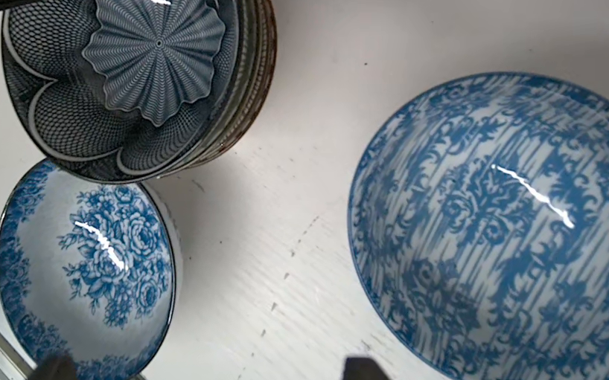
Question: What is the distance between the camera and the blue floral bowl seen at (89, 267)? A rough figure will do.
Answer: Depth: 308 mm.

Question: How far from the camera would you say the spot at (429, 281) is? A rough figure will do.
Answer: Estimated at 263 mm.

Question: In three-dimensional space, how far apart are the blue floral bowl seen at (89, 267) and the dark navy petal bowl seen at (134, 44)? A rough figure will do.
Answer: Estimated: 148 mm.

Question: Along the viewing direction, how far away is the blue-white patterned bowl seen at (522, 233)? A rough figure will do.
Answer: About 265 mm from the camera.

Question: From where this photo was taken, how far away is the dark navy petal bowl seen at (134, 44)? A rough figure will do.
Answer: Depth: 228 mm.

